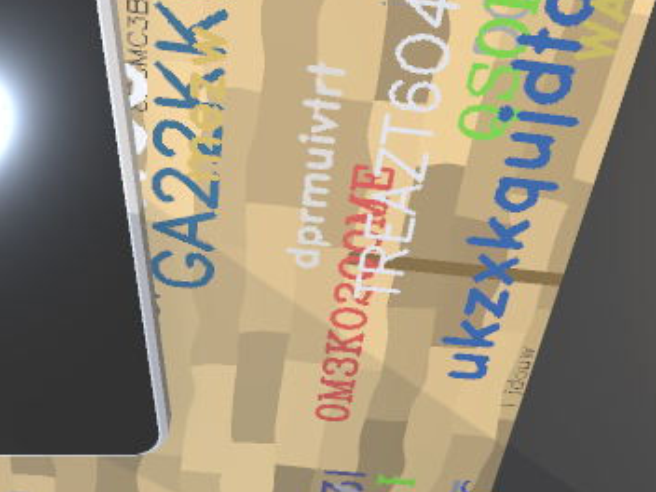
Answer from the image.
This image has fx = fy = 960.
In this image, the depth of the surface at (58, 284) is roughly 21.3 centimetres.
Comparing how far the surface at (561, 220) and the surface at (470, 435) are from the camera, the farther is the surface at (470, 435).
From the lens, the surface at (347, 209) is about 21.0 centimetres away.
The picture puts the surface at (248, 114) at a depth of 19.7 centimetres.
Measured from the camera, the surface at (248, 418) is 24.9 centimetres away.
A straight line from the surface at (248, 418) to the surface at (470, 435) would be 5.8 centimetres long.
